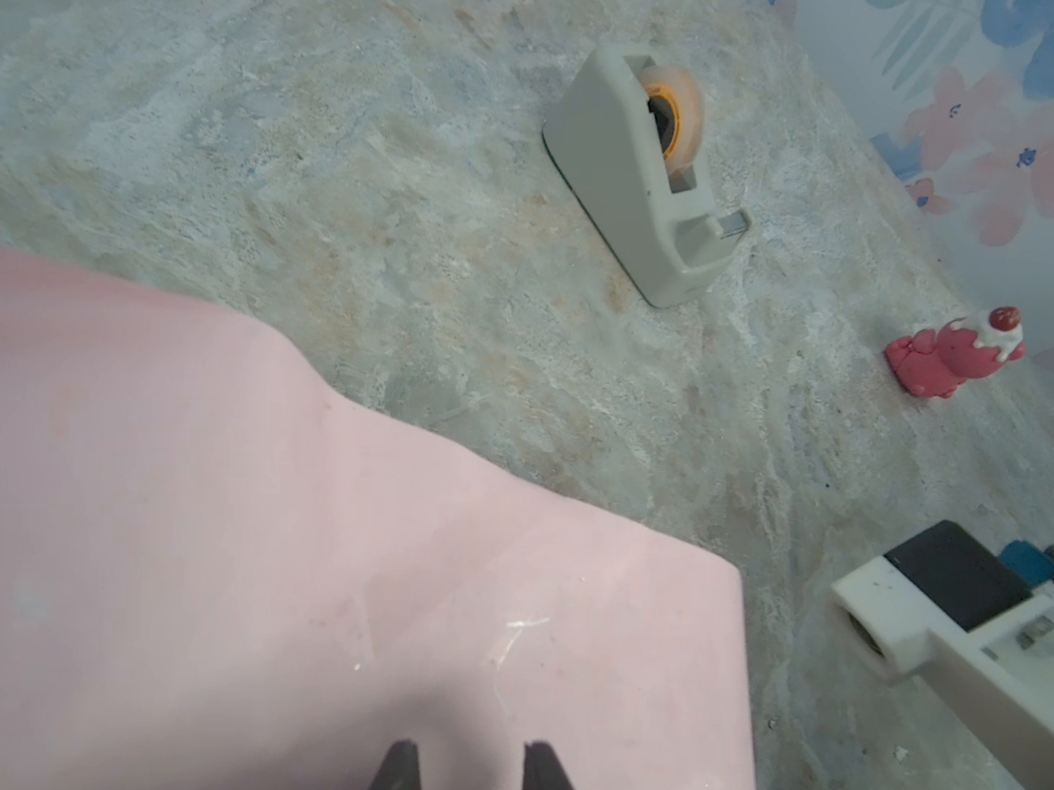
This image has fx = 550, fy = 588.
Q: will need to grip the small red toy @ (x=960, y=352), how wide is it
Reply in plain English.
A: Looks like 34 mm.
